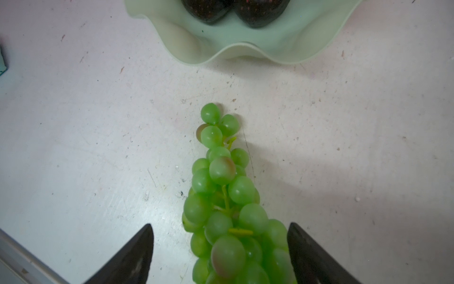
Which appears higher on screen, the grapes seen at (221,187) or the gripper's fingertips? The grapes seen at (221,187).
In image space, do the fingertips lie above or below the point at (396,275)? Above.
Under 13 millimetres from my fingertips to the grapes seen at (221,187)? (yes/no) No.
